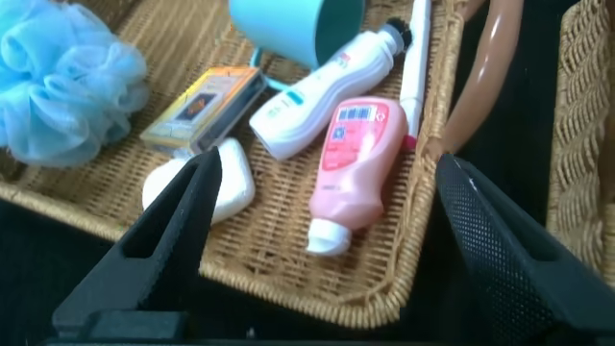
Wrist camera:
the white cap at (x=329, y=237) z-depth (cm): 19.5
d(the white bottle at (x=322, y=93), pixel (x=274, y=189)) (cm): 8.3
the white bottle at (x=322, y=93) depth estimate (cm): 22.9
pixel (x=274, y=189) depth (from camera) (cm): 25.1
